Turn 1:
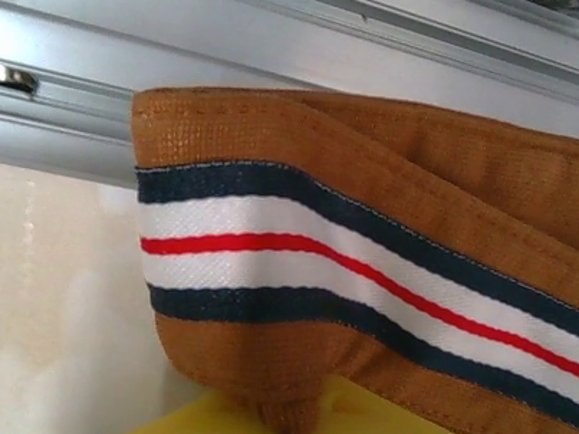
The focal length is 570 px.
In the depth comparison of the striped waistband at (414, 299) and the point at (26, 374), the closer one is the point at (26, 374).
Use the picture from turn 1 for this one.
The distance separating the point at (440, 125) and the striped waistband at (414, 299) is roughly 0.038 metres.
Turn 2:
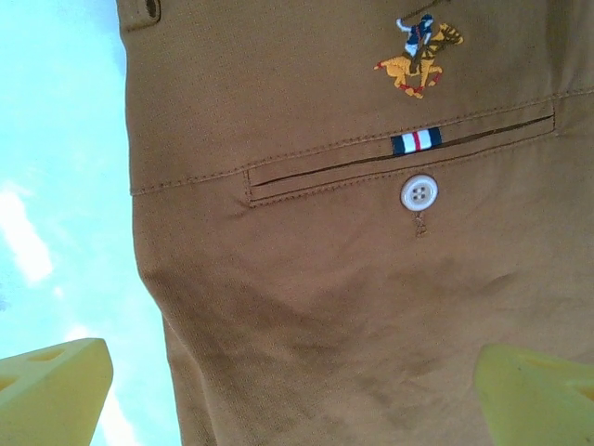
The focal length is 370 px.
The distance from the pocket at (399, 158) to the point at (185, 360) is 0.138 metres.
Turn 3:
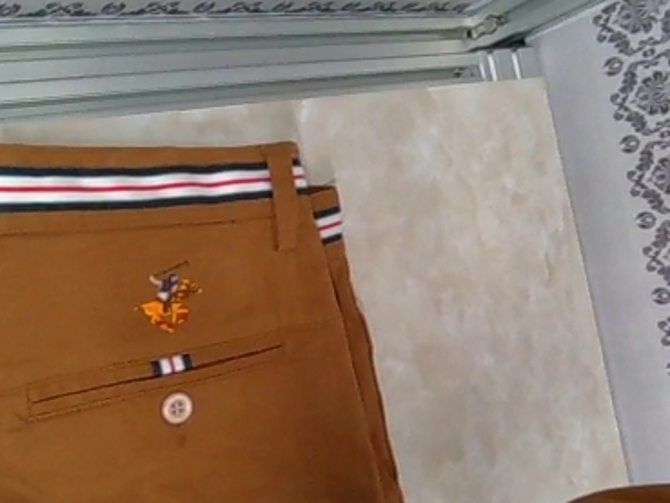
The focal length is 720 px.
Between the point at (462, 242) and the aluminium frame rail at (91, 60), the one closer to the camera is the aluminium frame rail at (91, 60).
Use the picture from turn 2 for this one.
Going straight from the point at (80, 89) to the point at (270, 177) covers 0.081 metres.
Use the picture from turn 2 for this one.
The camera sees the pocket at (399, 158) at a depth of 0.173 metres.
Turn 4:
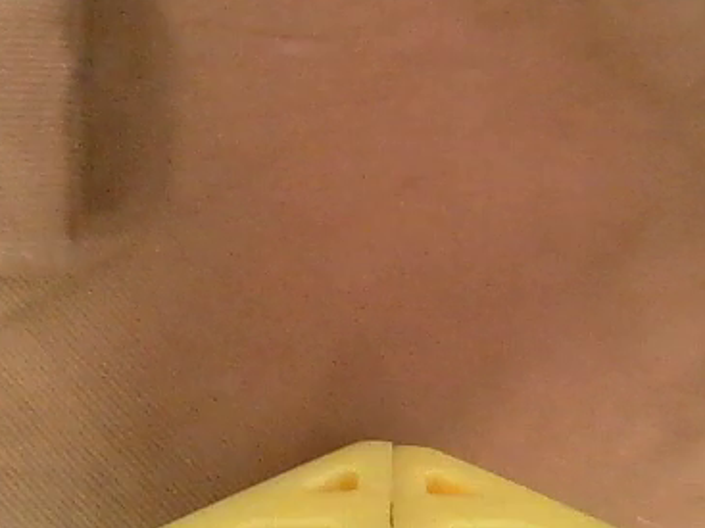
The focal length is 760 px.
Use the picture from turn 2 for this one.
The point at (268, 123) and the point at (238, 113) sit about 0.013 metres from each other.
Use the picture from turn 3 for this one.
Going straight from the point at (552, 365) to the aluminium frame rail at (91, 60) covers 0.385 metres.
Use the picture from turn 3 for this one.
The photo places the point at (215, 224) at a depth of 0.354 metres.
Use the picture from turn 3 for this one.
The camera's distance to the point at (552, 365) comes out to 0.544 metres.
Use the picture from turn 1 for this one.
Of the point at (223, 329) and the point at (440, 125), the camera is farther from the point at (440, 125).
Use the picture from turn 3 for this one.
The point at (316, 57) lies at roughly 0.475 metres from the camera.
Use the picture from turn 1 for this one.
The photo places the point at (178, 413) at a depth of 0.079 metres.
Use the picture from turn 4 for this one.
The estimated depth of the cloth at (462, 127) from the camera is 0.106 metres.
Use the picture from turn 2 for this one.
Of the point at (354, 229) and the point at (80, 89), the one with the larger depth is the point at (354, 229).
